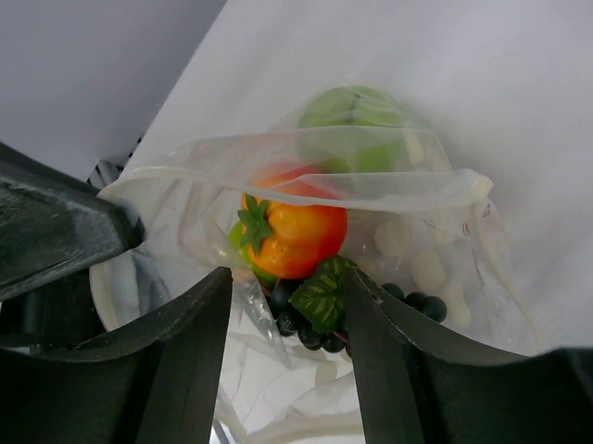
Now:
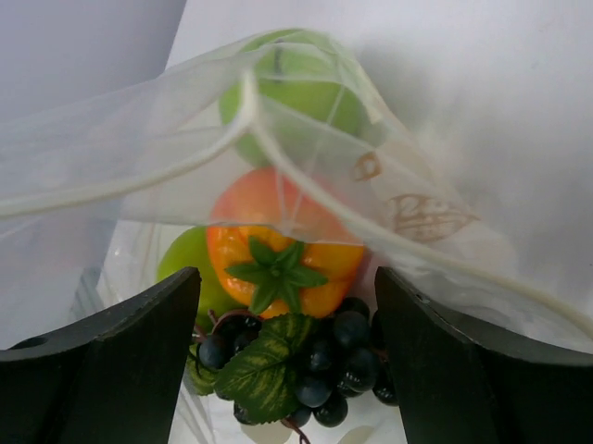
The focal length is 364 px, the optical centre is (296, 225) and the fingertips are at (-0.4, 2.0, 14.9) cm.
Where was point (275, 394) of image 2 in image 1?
[330, 314]
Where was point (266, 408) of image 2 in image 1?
[324, 323]
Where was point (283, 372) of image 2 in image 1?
[334, 300]
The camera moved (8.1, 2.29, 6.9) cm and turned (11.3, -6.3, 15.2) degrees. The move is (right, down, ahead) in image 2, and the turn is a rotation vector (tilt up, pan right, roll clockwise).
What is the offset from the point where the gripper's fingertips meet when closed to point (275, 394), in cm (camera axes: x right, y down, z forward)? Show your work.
Match in image 1: (330, 314)
Lens distortion: small
Corrected for the turn = (330, 314) rotated by (-11.3, 6.3, -15.2) degrees = (409, 378)
Parallax in x = 409 − 275 = 134 px
Pixels from centre = 409 − 296 = 113 px
Depth = (focal length × move right − pixels from centre × move ahead) / parallax = (364 × 8.1 − 113 × 6.9) / 134 = (2948.4 − 779.7) / 134 = 2168.7 / 134 = 16.2 cm
Right of the camera = (x − centre x) × depth / focal length = (275 − 296) × 16.2 / 364 = -0.9 cm
Down from the camera = (y − centre y) × depth / focal length = (394 − 225) × 16.2 / 364 = 7.5 cm
Offset = (right, down, depth) − fingertips = (-0.9, 7.5, 16.2) − (-0.4, 2.0, 14.9) = (-0.5, 5.5, 1.3) cm
If I closed now, would that point be between the fingertips? no
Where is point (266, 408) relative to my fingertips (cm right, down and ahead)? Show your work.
Match in image 1: (324, 323)
Lens distortion: small
Corrected for the turn = (324, 323) rotated by (-11.3, 6.3, -15.2) degrees = (406, 390)
Parallax in x = 406 − 266 = 140 px
Pixels from centre = 406 − 296 = 110 px
Depth = (focal length × move right − pixels from centre × move ahead) / parallax = (364 × 8.1 − 110 × 6.9) / 140 = (2948.4 − 759) / 140 = 2189.4 / 140 = 15.6 cm
Right of the camera = (x − centre x) × depth / focal length = (266 − 296) × 15.6 / 364 = -1.3 cm
Down from the camera = (y − centre y) × depth / focal length = (408 − 225) × 15.6 / 364 = 7.8 cm
Offset = (right, down, depth) − fingertips = (-1.3, 7.8, 15.6) − (-0.4, 2.0, 14.9) = (-0.9, 5.8, 0.7) cm
If I closed now, would that point be between the fingertips? no
